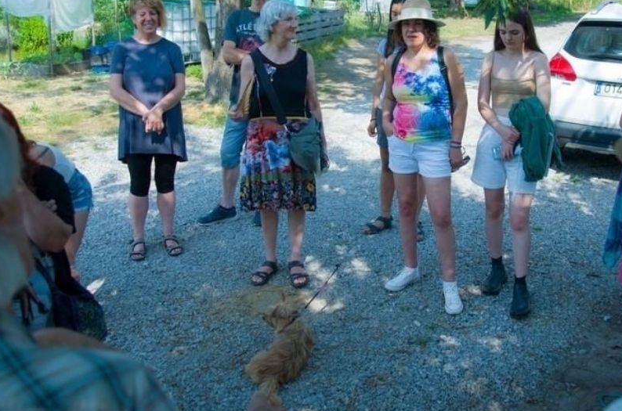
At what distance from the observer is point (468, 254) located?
206 inches

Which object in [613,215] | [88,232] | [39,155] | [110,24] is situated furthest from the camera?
[110,24]

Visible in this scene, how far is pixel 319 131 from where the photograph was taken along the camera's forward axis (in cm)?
465

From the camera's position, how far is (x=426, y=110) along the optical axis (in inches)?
163

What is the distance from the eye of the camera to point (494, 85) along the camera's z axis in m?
4.33

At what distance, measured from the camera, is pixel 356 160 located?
7.93 metres

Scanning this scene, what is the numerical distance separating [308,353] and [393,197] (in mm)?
2655

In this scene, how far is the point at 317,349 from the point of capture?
13.3 ft

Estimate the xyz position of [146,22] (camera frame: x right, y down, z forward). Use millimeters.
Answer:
(-1140, -1279, 4954)

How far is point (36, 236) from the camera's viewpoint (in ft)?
8.01

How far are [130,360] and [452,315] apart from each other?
133 inches

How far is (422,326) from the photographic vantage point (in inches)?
165

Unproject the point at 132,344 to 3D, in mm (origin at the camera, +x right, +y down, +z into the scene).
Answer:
(-1020, 797, 4228)

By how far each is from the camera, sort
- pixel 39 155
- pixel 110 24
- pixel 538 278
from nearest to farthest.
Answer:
pixel 39 155 → pixel 538 278 → pixel 110 24

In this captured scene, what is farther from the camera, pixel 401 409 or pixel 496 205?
pixel 496 205

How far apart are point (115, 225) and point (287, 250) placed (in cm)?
163

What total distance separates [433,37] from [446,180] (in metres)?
0.88

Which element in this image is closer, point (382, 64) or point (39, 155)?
point (39, 155)

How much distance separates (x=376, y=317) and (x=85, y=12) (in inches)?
527

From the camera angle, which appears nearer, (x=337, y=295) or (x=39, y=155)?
(x=39, y=155)

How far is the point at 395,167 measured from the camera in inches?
170

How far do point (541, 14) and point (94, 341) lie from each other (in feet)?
97.3

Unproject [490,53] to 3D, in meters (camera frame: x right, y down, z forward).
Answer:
(1.16, -0.98, 4.40)
